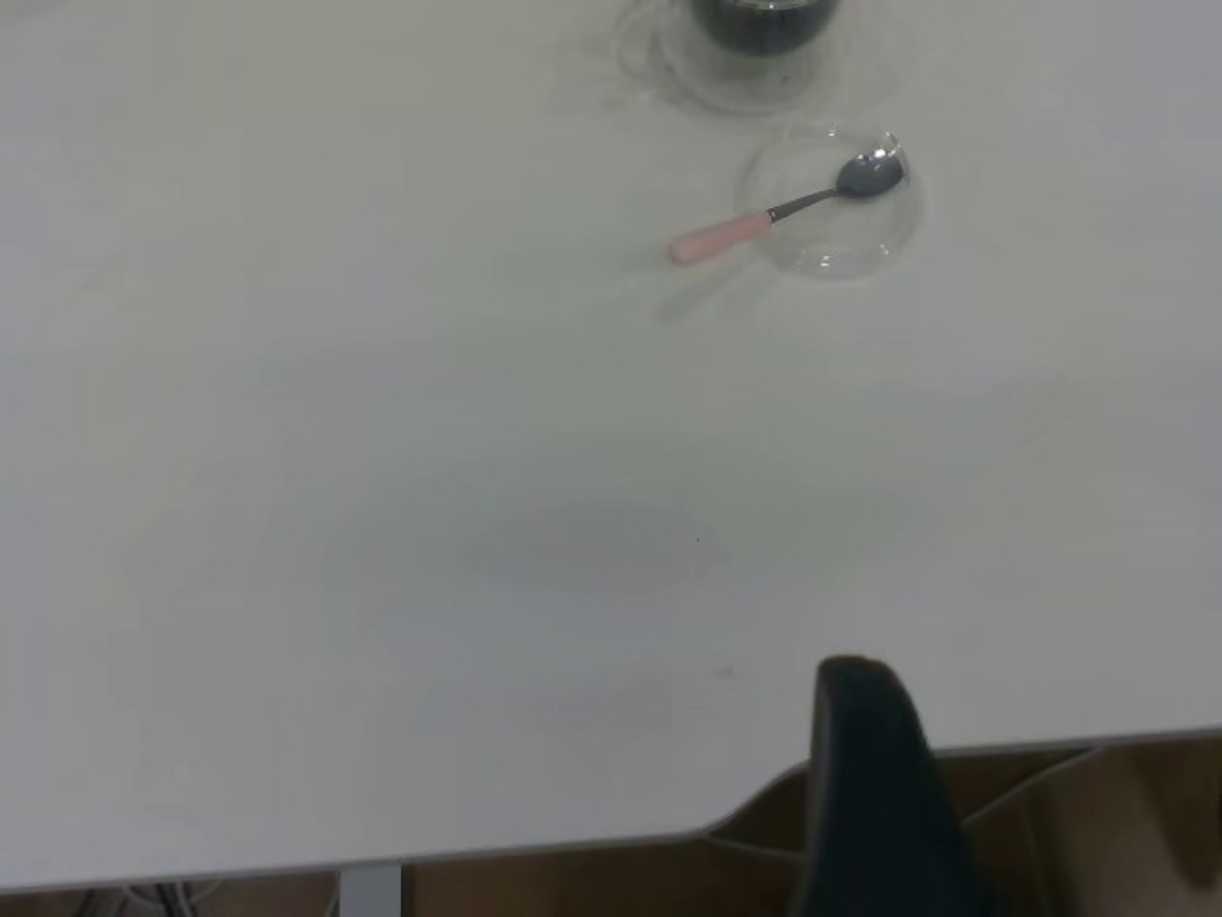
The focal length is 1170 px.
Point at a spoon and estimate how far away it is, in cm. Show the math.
Location: (867, 176)
Edges: (668, 249), (899, 164)
Size in the image = √((899 − 668)² + (249 − 164)²) = 246 px
True size ≈ 12.4 cm
Depth = focal length × true size ÷ size in the image = 1170 × 12.4 ÷ 246 = 59.0 cm
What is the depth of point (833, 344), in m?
0.540
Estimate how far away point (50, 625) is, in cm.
48.3
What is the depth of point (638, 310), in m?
0.549
